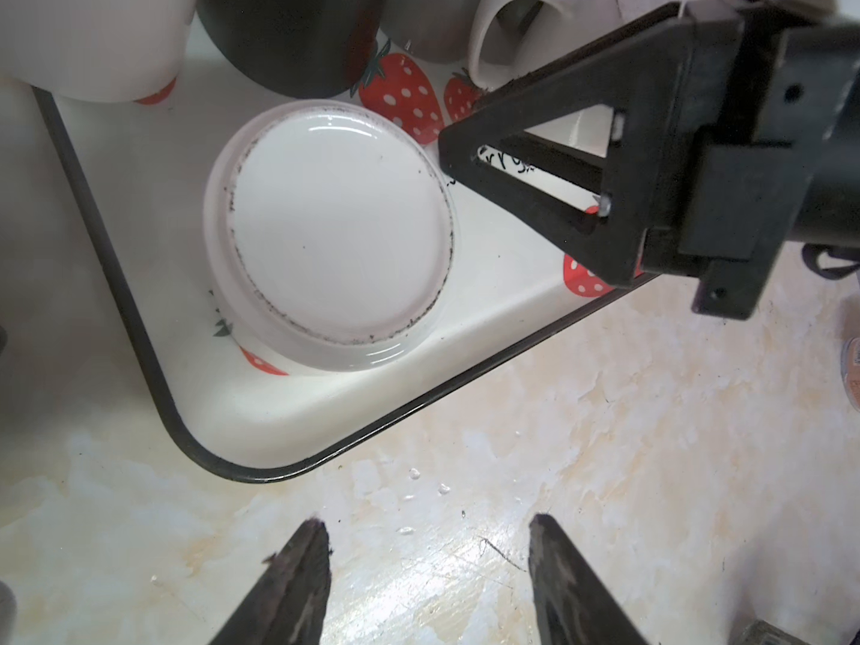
### Where should a robot be, left or right of the black mug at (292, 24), to pull it away from the side edge of the picture it's nearest?
Right

### Sweeping right in the camera image, does the gripper travel away from or toward the black mug?
Away from

